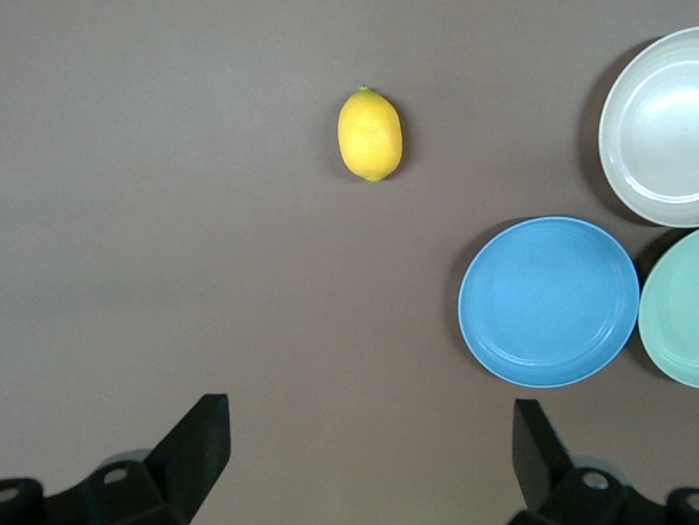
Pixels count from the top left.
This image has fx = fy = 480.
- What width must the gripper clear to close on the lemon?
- 0.06 meters.
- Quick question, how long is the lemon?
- 0.09 meters.
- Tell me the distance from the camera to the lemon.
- 0.45 meters.
